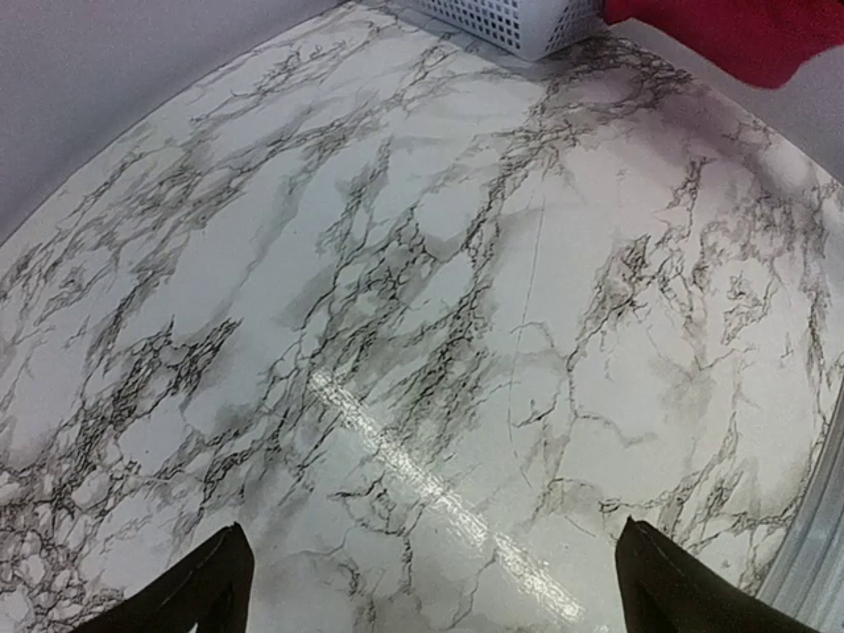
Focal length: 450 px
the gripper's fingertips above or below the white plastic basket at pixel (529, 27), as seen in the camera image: below
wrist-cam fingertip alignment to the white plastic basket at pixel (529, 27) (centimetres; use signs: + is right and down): (+9.4, -20.1)
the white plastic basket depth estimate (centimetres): 36.0
